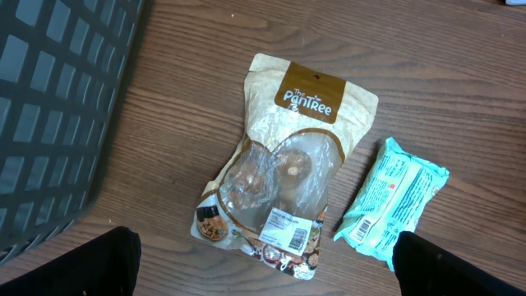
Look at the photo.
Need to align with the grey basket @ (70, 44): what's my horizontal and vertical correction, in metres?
Left by 0.142 m, up by 0.055 m.

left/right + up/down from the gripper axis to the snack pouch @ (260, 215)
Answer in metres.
Left by 0.004 m, down by 0.113 m.

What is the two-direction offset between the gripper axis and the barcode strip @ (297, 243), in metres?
Right by 0.035 m, down by 0.138 m.

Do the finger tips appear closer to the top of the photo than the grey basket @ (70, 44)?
No.

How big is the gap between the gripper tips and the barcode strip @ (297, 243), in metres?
0.196 m.

